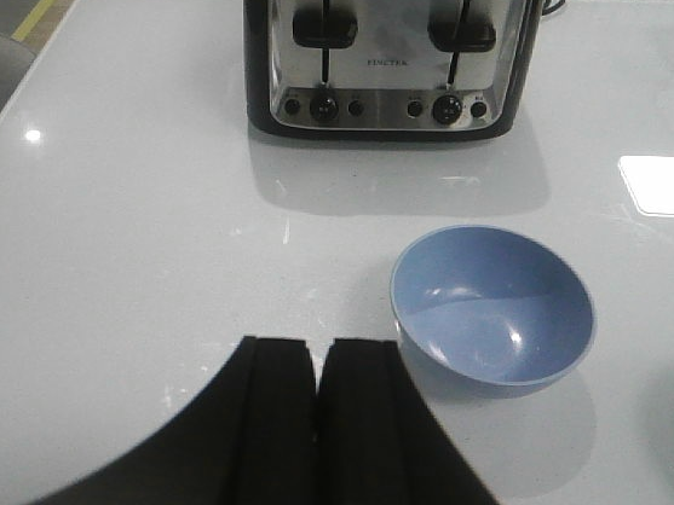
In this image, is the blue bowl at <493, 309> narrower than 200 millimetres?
yep

